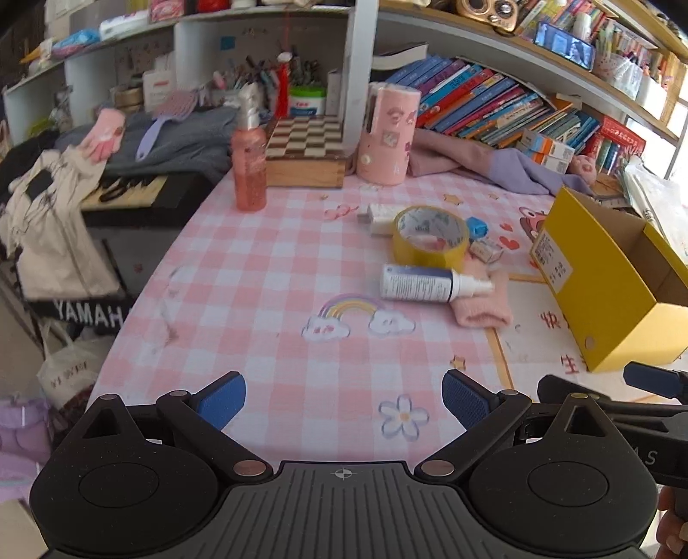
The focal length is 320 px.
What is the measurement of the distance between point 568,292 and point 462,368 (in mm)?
196

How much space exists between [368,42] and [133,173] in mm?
493

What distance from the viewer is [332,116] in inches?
24.96

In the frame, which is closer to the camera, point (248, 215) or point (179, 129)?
point (248, 215)

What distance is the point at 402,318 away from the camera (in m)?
0.310

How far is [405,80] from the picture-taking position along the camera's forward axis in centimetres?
59.0

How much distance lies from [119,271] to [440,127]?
1176 mm

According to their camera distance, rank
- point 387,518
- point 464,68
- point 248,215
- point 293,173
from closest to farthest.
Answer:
point 387,518 → point 248,215 → point 293,173 → point 464,68

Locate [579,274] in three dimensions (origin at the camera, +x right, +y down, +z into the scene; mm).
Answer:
(284, -27, 314)

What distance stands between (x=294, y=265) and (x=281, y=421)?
0.583ft

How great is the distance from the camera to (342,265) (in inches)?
14.05

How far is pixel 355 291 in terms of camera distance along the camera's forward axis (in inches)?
12.96

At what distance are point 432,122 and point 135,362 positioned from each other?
73.5 centimetres

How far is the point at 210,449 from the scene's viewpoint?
6.5cm

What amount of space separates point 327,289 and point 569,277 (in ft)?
0.988

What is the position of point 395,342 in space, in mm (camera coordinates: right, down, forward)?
(46, 42, 290)

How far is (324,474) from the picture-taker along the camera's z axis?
0.059m

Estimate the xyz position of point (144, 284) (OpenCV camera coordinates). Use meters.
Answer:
(-0.766, -0.047, 1.053)

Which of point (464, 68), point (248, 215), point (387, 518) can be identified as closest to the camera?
point (387, 518)

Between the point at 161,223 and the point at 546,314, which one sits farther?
the point at 161,223

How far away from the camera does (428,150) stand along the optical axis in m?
0.572

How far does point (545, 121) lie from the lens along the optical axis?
0.599 m

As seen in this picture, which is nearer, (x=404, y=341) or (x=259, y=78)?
(x=404, y=341)
